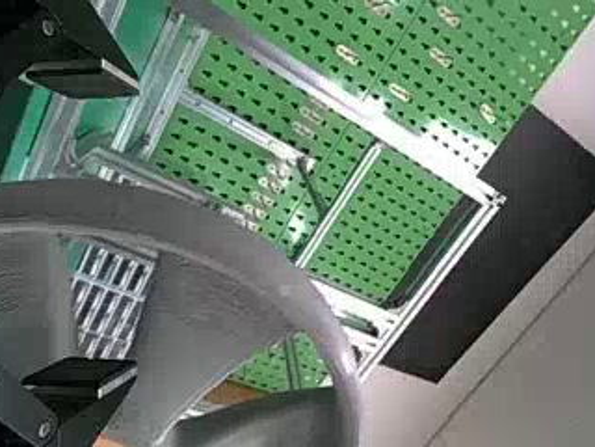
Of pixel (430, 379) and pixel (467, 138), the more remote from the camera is pixel (430, 379).
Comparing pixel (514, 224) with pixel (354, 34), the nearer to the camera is pixel (354, 34).
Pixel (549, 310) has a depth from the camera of 180 cm.
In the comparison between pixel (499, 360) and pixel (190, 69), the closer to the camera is pixel (190, 69).
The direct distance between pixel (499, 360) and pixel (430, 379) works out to 37 cm.
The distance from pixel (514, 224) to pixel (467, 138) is 48 cm.
